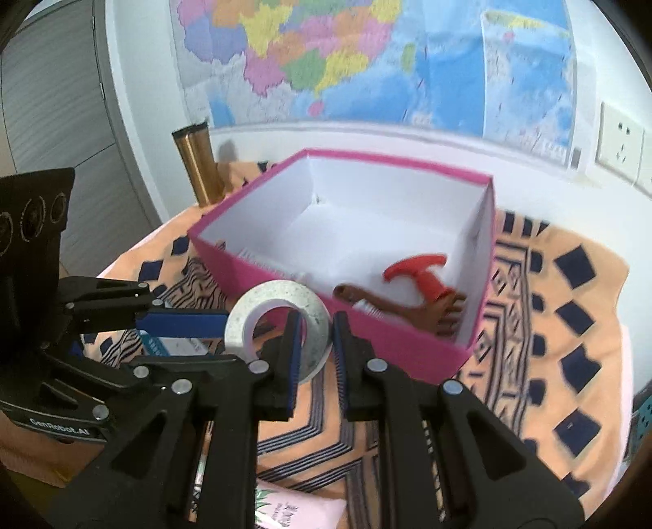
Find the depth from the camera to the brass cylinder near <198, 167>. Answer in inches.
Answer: 19.0 inches
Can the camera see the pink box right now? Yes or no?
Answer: yes
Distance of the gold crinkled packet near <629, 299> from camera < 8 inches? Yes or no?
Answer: I can't spot any gold crinkled packet.
